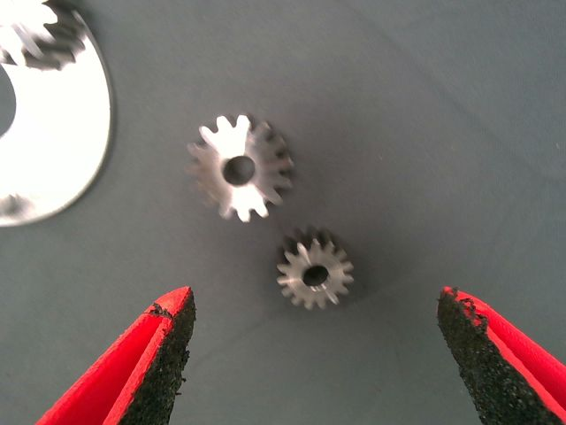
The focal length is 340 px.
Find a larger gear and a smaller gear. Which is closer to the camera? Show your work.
Larger gear: pixel (239, 169), depth ≈ 16.7 cm
Smaller gear: pixel (314, 273), depth ≈ 19.3 cm
Compare the depths: 16.7 < 19.3
Closer to the camera: larger gear
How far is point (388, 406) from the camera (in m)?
0.244
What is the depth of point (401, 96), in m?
0.175
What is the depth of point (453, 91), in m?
0.174
